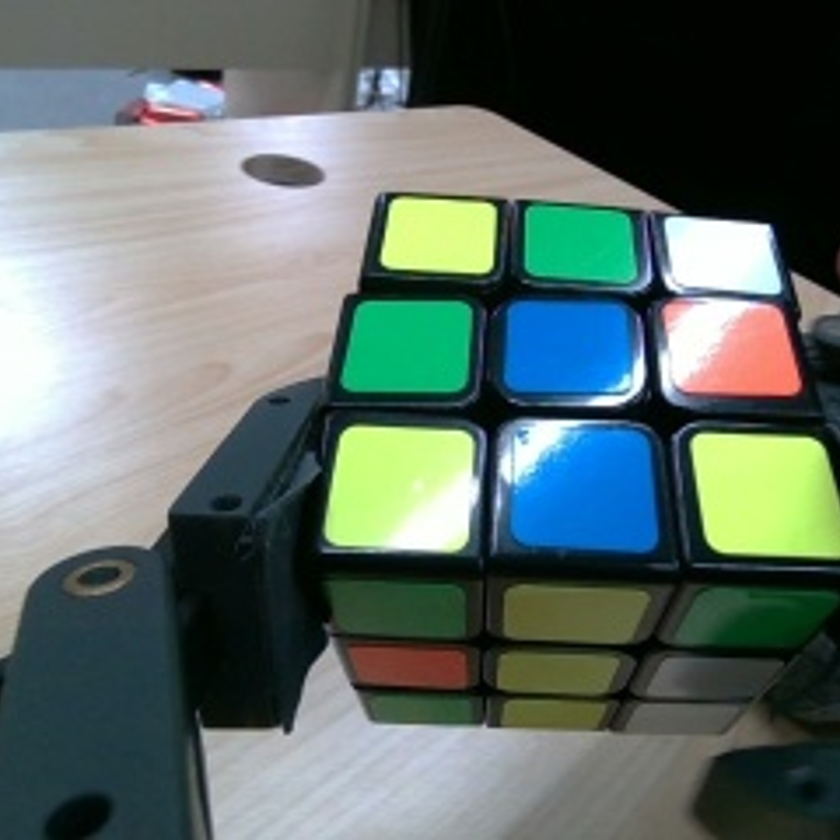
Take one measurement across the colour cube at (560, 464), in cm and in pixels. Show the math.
Real size: about 5.7 cm
Endpoints: (320, 455), (834, 475)
Size in pixels = sqrt((834 - 320)^2 + (475 - 455)^2) = 514 px
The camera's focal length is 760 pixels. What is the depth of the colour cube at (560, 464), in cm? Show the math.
Distance from the camera = focal length * real size / size in pixels = 760 * 5.7 / 514 = 8.4 cm
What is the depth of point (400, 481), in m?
0.08
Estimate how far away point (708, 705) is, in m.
0.10
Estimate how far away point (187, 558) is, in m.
0.07
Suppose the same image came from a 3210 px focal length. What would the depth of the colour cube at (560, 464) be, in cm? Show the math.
Distance from the camera = focal length * real size / size in pixels = 3210 * 5.7 / 514 = 35.6 cm
